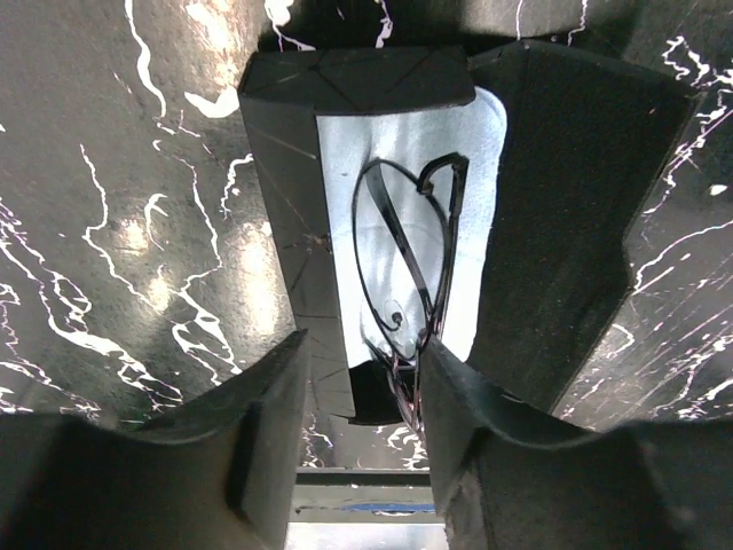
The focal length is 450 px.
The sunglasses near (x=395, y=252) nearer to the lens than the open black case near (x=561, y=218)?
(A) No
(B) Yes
A
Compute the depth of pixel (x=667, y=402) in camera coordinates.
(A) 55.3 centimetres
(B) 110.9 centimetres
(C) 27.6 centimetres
C
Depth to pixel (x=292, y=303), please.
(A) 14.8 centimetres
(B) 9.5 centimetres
A
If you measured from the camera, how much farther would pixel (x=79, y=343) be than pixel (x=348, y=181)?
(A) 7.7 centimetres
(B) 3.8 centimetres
A
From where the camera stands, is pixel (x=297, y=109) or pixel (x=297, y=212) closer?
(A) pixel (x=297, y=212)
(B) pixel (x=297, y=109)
B
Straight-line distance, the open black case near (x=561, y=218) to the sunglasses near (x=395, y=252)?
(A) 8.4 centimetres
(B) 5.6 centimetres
B
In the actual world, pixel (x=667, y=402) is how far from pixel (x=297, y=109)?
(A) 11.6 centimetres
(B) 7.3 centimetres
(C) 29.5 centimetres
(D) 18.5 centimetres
C
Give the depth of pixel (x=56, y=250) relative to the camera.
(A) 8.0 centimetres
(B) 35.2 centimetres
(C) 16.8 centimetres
C
